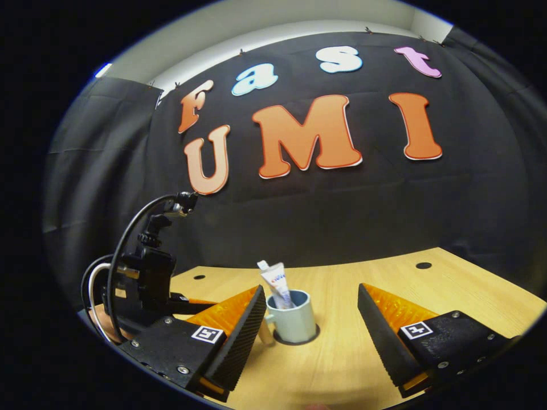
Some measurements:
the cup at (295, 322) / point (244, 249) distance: 21.7 in
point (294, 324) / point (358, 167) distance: 20.6 in
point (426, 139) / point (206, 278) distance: 40.4 in
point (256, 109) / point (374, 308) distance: 30.5 in
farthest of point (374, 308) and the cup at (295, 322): the cup at (295, 322)
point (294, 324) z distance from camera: 9.1 in
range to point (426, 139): 15.9 in
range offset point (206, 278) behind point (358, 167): 6.0 in
